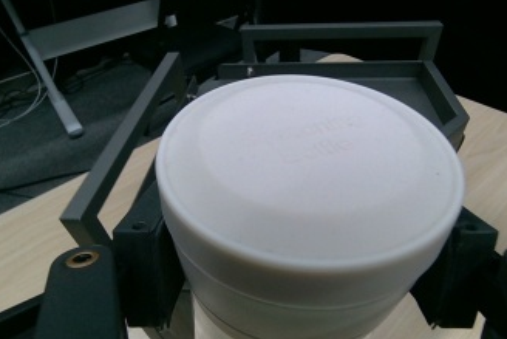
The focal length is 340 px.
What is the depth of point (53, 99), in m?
2.004
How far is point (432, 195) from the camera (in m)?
0.062
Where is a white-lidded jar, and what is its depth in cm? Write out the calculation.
Location: (311, 180)
Edge pixels: (163, 213), (458, 213)
Size in pixels = 458 − 163 = 295 px
True size ≈ 5.4 cm
Distance from the camera = focal length × true size / size in pixels = 340 × 5.4 / 295 = 6.2 cm
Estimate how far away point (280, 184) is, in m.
0.063
